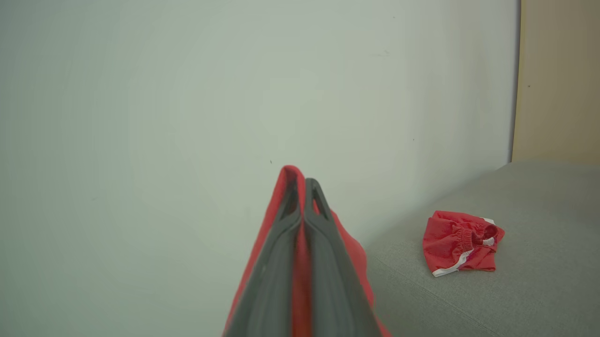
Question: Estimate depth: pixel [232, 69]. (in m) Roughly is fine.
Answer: 0.49 metres

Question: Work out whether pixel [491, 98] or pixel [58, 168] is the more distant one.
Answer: Pixel [491, 98]

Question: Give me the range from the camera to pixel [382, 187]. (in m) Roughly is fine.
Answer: 0.81 metres

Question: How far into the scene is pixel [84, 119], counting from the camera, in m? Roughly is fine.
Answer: 0.38 metres

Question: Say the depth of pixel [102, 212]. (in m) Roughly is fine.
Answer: 0.42 metres

